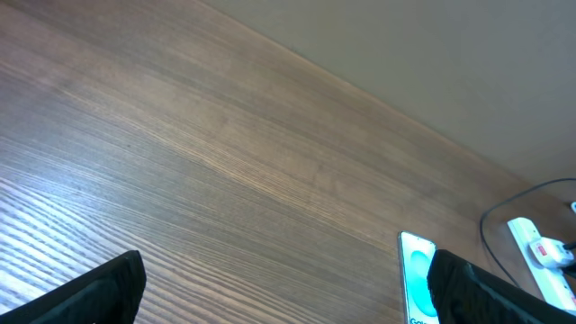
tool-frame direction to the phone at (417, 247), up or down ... down
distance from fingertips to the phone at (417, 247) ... 42 centimeters
